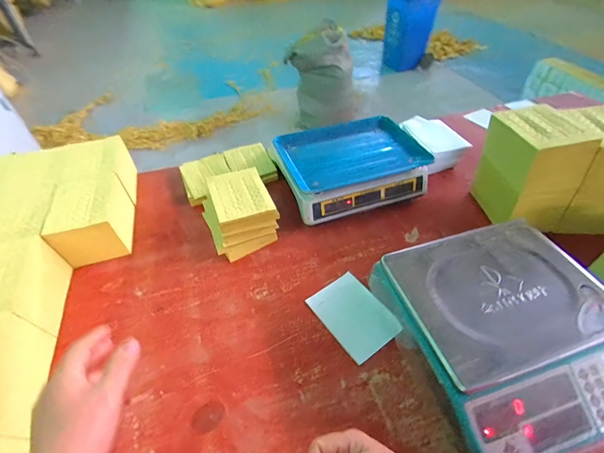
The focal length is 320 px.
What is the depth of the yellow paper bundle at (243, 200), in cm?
68.5
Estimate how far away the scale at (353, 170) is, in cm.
79.6
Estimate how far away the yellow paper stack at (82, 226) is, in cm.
68.8
